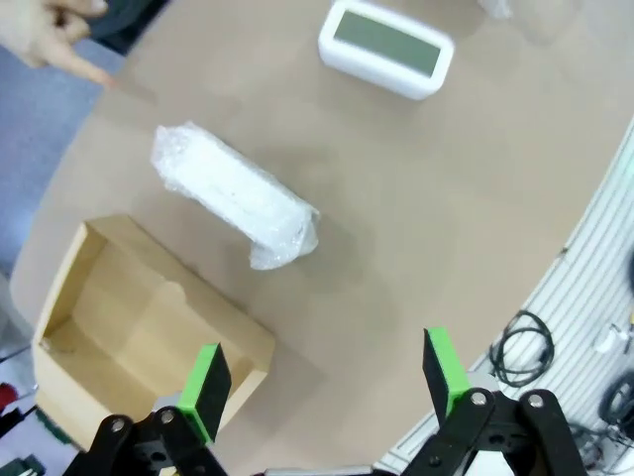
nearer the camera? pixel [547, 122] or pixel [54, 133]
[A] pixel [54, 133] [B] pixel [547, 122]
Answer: [B] pixel [547, 122]
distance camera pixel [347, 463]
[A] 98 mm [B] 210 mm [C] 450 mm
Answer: [C] 450 mm
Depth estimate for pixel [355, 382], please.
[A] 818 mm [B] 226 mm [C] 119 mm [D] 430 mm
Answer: [D] 430 mm
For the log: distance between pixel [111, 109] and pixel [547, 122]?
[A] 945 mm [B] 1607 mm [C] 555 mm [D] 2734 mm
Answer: [C] 555 mm
